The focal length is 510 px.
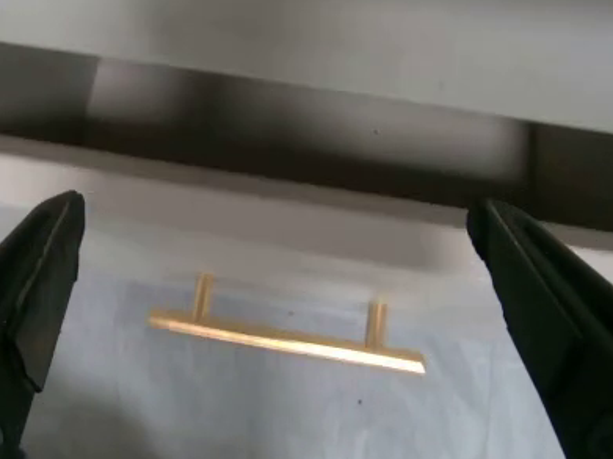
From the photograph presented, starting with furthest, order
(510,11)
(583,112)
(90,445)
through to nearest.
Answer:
(90,445), (583,112), (510,11)

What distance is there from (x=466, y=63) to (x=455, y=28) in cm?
1.8

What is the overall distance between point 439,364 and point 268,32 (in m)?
0.666

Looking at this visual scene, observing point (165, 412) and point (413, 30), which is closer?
point (413, 30)

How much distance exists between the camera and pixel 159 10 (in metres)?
0.158

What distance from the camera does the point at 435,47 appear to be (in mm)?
162

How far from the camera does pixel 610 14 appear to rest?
5.49 inches

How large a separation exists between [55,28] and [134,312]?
0.603m

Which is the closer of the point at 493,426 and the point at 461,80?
the point at 461,80

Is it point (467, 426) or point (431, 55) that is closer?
point (431, 55)

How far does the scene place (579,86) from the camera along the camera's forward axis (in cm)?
17.3

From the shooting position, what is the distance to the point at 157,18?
161 mm

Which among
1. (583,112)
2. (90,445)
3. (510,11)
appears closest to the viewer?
(510,11)

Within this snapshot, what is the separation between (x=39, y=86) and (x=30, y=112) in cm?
1.9

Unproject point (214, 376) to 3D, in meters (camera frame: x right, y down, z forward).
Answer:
(-0.133, 0.209, 0.714)

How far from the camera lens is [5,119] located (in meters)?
0.272

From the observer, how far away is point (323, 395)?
72.3cm

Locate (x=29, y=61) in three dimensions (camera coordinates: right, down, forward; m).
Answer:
(-0.166, -0.101, 0.287)

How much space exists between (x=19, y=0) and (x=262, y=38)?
83 mm

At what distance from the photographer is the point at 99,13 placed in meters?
0.162

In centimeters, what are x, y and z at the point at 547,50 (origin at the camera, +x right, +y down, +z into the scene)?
(6.9, -5.2, 15.7)

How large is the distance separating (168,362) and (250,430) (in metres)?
0.147

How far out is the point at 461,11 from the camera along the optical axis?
145 mm
